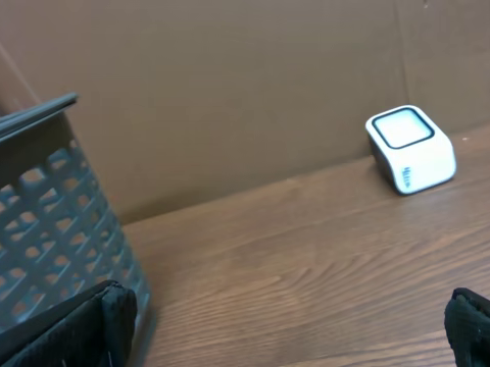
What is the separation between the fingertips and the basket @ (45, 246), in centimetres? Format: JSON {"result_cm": 25.8}
